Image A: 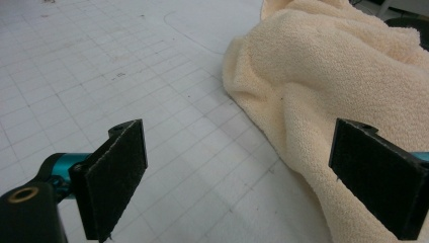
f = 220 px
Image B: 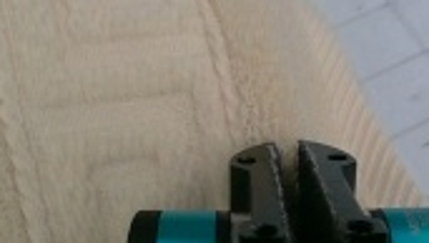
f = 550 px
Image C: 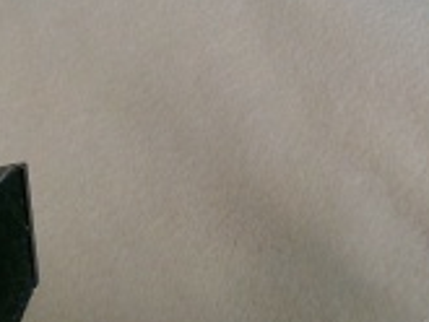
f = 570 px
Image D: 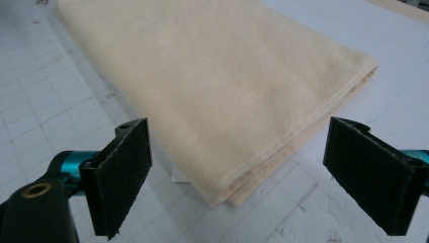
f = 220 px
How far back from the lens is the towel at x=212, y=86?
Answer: About 7.3 in from the camera.
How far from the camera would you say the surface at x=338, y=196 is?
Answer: About 6.1 in.
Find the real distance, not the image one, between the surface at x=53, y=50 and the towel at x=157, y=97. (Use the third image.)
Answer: Close to 1.8 in.
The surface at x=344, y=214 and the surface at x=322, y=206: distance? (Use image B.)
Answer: About 0.3 in apart.
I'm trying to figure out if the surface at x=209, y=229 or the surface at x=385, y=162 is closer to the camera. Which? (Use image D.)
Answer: The surface at x=385, y=162 is nearer the lens.
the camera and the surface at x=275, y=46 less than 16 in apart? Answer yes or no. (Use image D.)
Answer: yes
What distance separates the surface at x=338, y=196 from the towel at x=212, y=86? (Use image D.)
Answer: About 4.9 in.
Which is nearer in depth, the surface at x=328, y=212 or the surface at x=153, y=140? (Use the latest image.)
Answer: The surface at x=328, y=212 is nearer.
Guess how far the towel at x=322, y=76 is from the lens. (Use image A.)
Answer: Close to 6.5 in.
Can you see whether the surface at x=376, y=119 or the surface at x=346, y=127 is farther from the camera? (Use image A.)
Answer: The surface at x=376, y=119, it's more distant.
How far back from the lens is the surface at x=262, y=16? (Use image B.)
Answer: 6.4 in from the camera.
